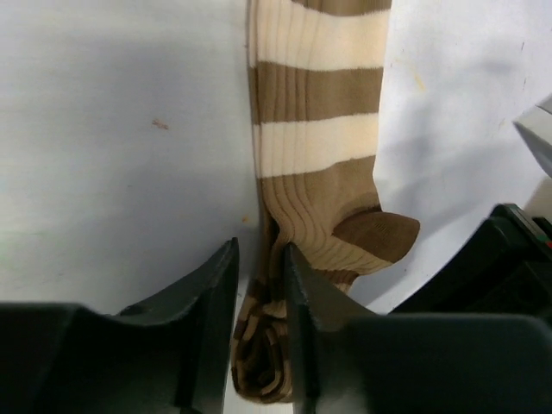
> Am I, at my fingertips, closer than 3 inches to the sock? Answer yes or no.
No.
